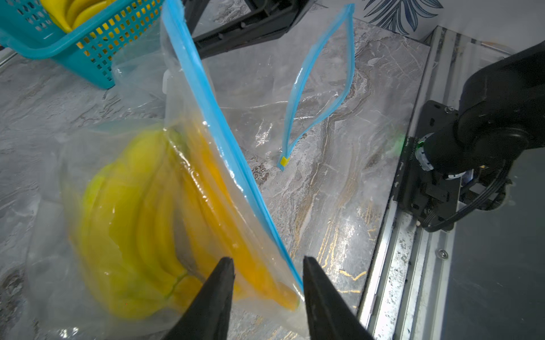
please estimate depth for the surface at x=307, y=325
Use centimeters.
About 23 cm
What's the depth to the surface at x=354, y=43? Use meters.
About 0.38 m
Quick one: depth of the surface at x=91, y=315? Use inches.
About 9 in
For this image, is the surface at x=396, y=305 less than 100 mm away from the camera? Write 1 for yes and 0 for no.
0
